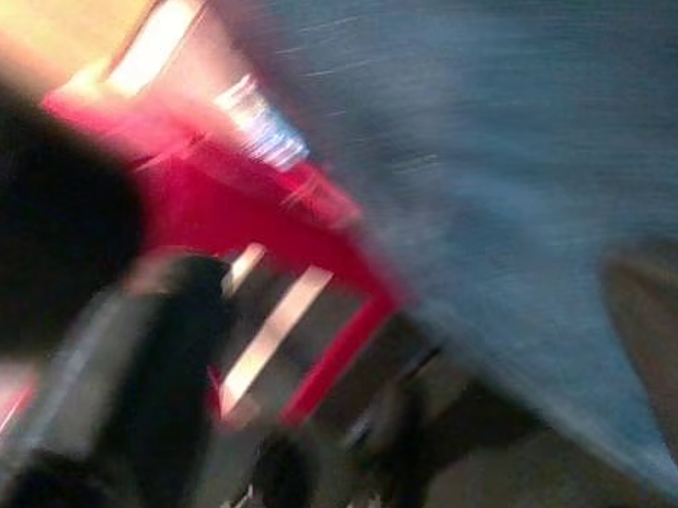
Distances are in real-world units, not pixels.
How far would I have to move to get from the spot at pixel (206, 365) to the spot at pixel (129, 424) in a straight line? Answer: About 0.016 metres, straight-line.
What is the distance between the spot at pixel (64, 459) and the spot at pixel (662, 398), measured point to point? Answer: It's about 0.073 metres.
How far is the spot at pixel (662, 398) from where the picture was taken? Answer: The camera is 0.076 metres from the spot at pixel (662, 398).
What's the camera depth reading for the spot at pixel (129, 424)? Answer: 0.062 metres or so.
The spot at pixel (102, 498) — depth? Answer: Around 0.060 metres.
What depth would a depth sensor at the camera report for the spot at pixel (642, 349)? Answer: Somewhere near 0.076 metres.
